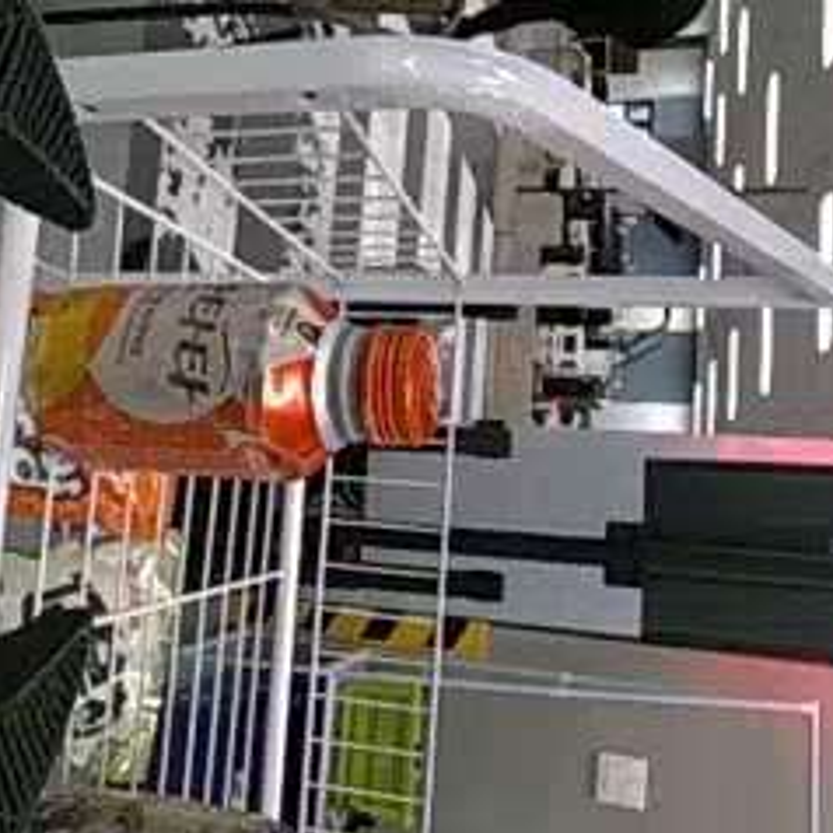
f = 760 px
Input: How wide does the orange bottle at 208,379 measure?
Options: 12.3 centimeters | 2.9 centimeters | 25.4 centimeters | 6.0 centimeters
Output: 6.0 centimeters
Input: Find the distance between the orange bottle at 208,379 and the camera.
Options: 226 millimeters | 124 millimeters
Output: 226 millimeters
